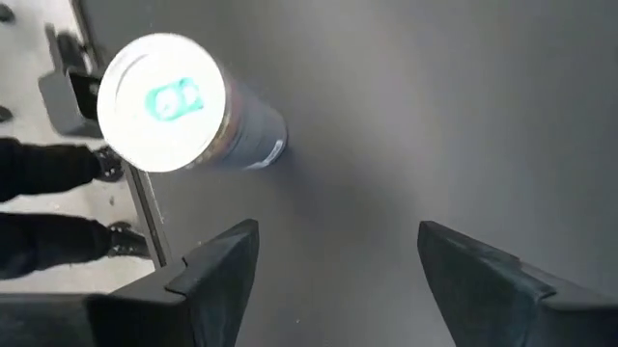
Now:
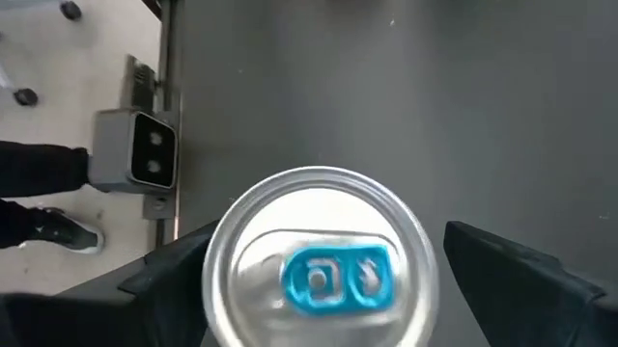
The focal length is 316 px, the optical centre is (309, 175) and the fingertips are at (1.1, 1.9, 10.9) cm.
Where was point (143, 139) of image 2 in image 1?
[83, 91]
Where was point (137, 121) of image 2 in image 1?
[72, 77]
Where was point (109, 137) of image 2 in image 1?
[56, 96]
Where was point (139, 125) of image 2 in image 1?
[75, 81]
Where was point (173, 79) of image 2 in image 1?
[96, 39]
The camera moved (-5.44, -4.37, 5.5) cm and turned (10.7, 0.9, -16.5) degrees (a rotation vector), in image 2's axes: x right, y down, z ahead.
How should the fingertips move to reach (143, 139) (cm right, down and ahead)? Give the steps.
Match in image 1: (83, 91)
Lens distortion: small
With the camera's turn undone = (83, 91) rotated by (-10.7, -0.9, 16.5) degrees = (111, 92)
Shift in y = 92 − 139 = -47 px
Pixels from centre = 92 − 175 = -83 px
Depth = (focal length × move down − pixels from centre × move ahead) / shift = (316 × (-4.37) − (-83) × 5.5) / (-47) = (-1380.92 − (-456.5)) / (-47) = -924.42 / (-47) = 19.7 cm
Right of the camera ≈ -10.5 cm
Down from the camera ≈ -2.3 cm
Offset = (right, down, depth) − fingertips = (-10.5, -2.3, 19.7) − (1.1, 1.9, 10.9) = (-11.6, -4.2, 8.8) cm
Between the fingers? no
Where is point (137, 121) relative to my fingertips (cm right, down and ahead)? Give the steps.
Match in image 1: (72, 77)
Lens distortion: small
With the camera's turn undone = (72, 77) rotated by (-10.7, -0.9, 16.5) degrees = (106, 77)
Shift in y = 77 − 121 = -44 px
Pixels from centre = 77 − 175 = -98 px
Depth = (focal length × move down − pixels from centre × move ahead) / shift = (316 × (-4.37) − (-98) × 5.5) / (-44) = (-1380.92 − (-539)) / (-44) = -841.92 / (-44) = 19.1 cm
Right of the camera = (x − centre x) × depth / focal length = (137 − 309) × 19.1 / 316 = -10.4 cm
Down from the camera = (y − centre y) × depth / focal length = (121 − 175) × 19.1 / 316 = -3.3 cm
Offset = (right, down, depth) − fingertips = (-10.4, -3.3, 19.1) − (1.1, 1.9, 10.9) = (-11.5, -5.2, 8.2) cm
Between the fingers? no
